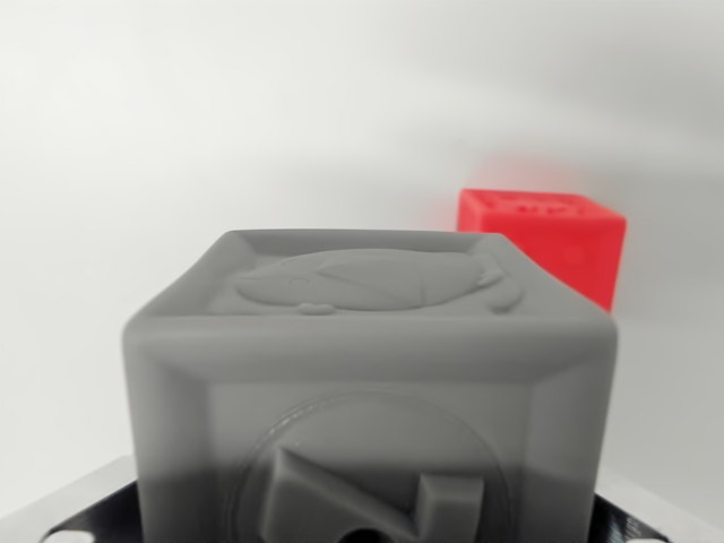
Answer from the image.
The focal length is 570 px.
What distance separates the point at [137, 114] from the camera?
251 millimeters

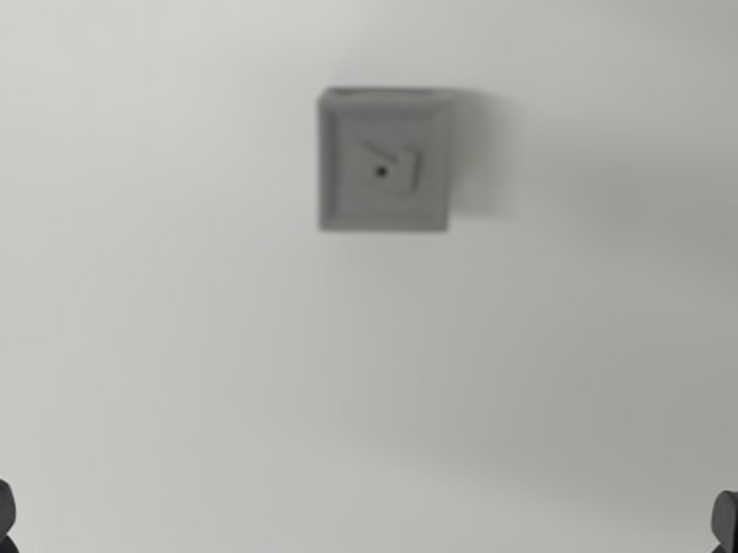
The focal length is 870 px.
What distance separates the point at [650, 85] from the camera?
394 millimeters

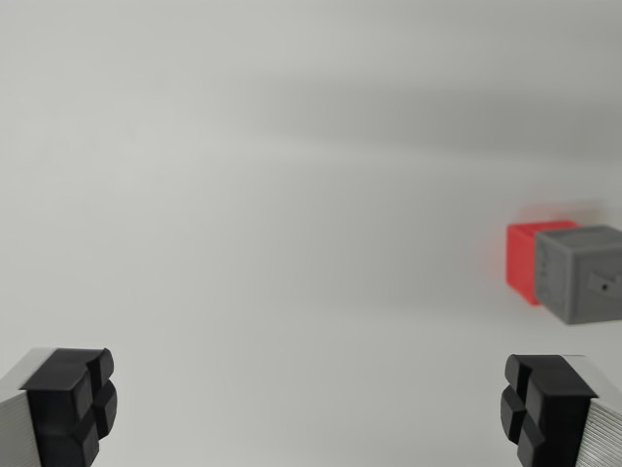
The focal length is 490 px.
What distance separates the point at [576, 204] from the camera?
429 millimeters

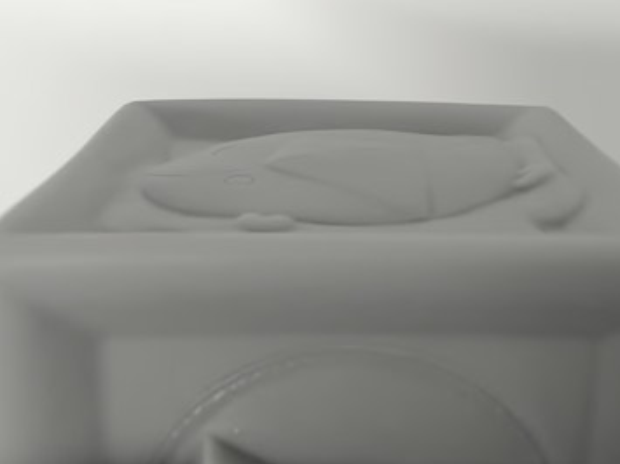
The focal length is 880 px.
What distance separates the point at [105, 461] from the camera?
79 millimeters

